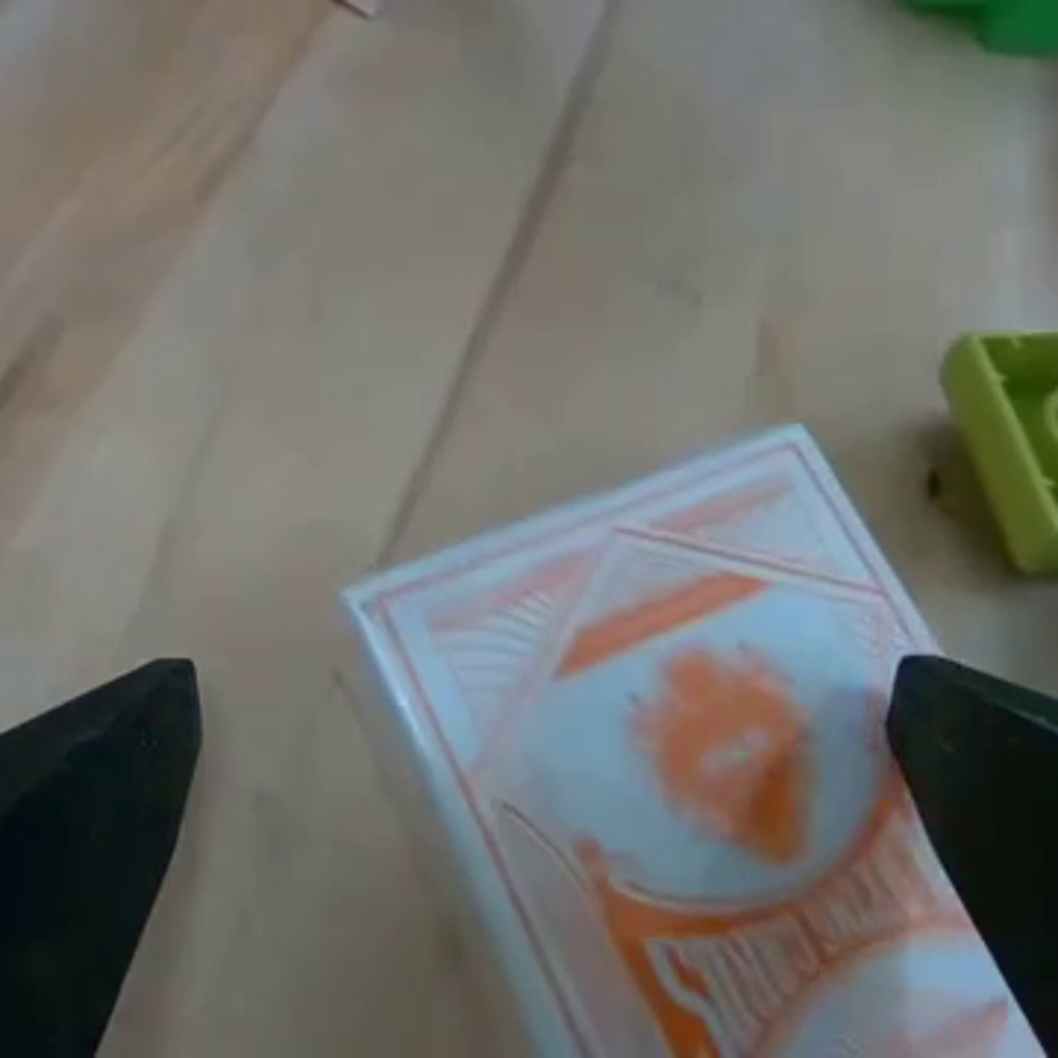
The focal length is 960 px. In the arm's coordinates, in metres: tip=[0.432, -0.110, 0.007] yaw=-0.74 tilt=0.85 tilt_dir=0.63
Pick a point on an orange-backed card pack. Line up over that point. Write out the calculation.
Orange-backed card pack: at (706, 768)
Spot straight below the gripper: (560, 703)
Offset right in the picture ≈ 0.014 m
Offset up in the picture ≈ -0.008 m
Picture right, in the arm's axes = (cos(yaw), sin(yaw)) = (cos(-0.74), sin(-0.74)) = (0.738, -0.674)
Picture up, in the arm's axes = (-sin(yaw), cos(yaw)) = (0.674, 0.738)
Move = offset right · picture right + offset up · picture up = 0.014 · (0.738, -0.674) + (-0.008) · (0.674, 0.738) = (0.005, -0.015) m
Target = tip + move = (0.432, -0.110) + (0.005, -0.015) = (0.437, -0.125) m
Distance to move = √(0.005² + (-0.015)²) = 0.016 m
Lined up before moving (within 0.02 m)? 0.016 < 0.02, so yes
